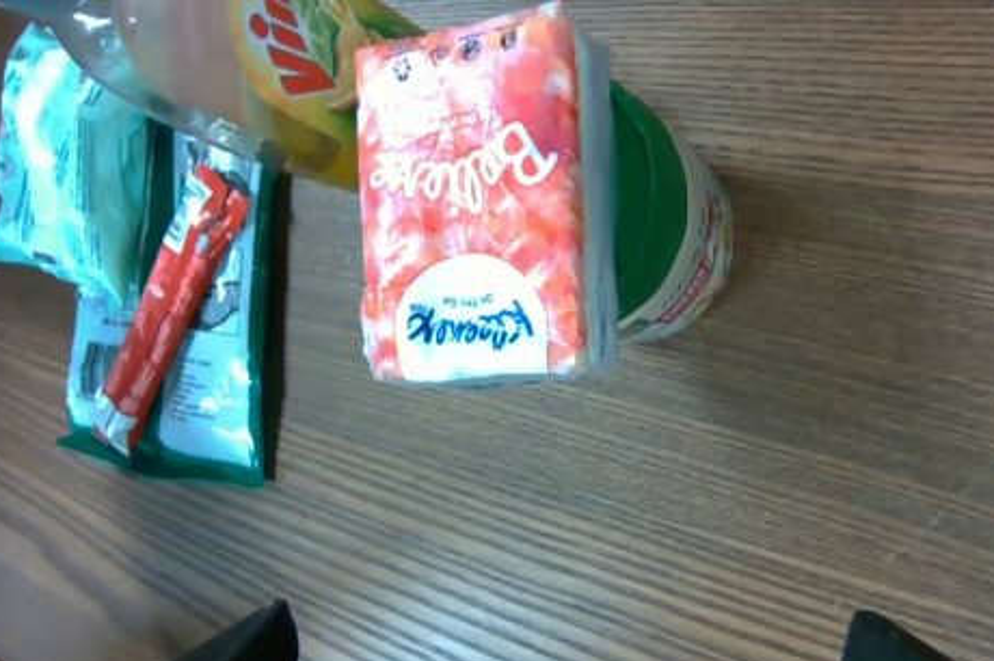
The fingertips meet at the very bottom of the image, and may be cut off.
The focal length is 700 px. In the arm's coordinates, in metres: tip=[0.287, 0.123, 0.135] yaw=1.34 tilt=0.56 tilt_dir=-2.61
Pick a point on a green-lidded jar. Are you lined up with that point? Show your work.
Green-lidded jar: at (673, 236)
Going straight down, the gripper lands at: (750, 481)
Offset right in the image ≈ -0.008 m
Offset up in the image ≈ 0.068 m
Image right, in the arm's axes = (cos(yaw), sin(yaw)) = (cos(1.34), sin(1.34)) = (0.229, 0.973)
Image up, in the arm's axes = (-sin(yaw), cos(yaw)) = (-0.973, 0.229)
Move = offset right * image right + offset up * image up = -0.008 * (0.229, 0.973) + 0.068 * (-0.973, 0.229) = (-0.068, 0.008) m
Target = tip + move = (0.287, 0.123) + (-0.068, 0.008) = (0.219, 0.131) m
Distance to move = sqrt((-0.068)^2 + 0.008^2) = 0.068 m
Lined up (within 0.02 m)? 0.068 >= 0.02, so no
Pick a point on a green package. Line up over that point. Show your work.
Green package: at (202, 443)
Going straight down, the gripper lands at: (750, 481)
Offset right in the image ≈ -0.254 m
Offset up in the image ≈ -0.001 m
Image right, in the arm's axes = (cos(yaw), sin(yaw)) = (cos(1.34), sin(1.34)) = (0.229, 0.973)
Image up, in the arm's axes = (-sin(yaw), cos(yaw)) = (-0.973, 0.229)
Move = offset right * image right + offset up * image up = -0.254 * (0.229, 0.973) + (-0.001) * (-0.973, 0.229) = (-0.057, -0.247) m
Target = tip + move = (0.287, 0.123) + (-0.057, -0.247) = (0.230, -0.124) m
Distance to move = sqrt((-0.057)^2 + (-0.247)^2) = 0.253 m
Lined up already (within 0.02 m)? 0.253 >= 0.02, so no
